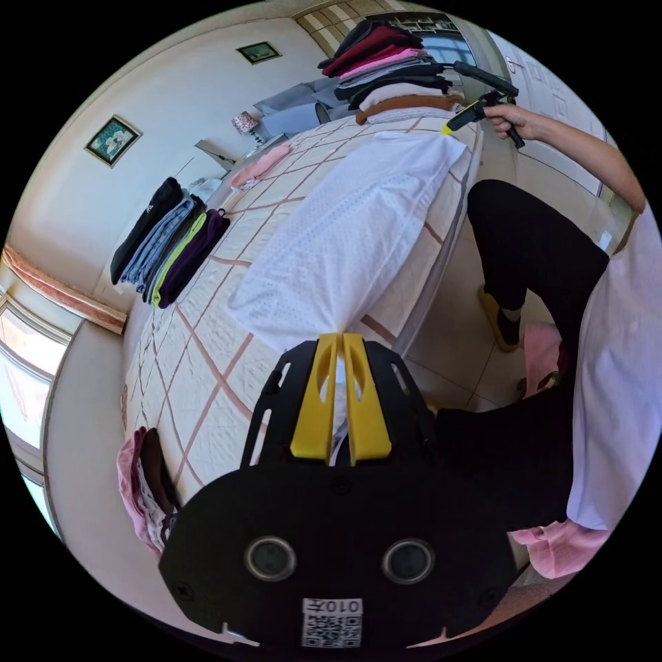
Input: Say the depth of point column 249, row 365.
A: 25.4 centimetres
B: 17.9 centimetres
Output: A
Input: Quick one: depth of point column 354, row 343?
A: 7.2 centimetres
B: 11.4 centimetres
Output: B
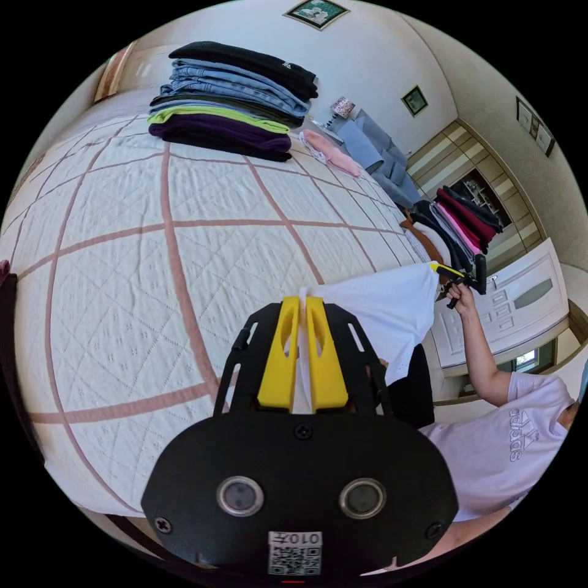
Input: Say the depth of point column 215, row 158.
A: 13.8 centimetres
B: 26.6 centimetres
C: 7.2 centimetres
Output: B
Input: Quick one: depth of point column 350, row 218?
A: 10.4 centimetres
B: 83.5 centimetres
C: 20.8 centimetres
D: 41.7 centimetres
Output: D
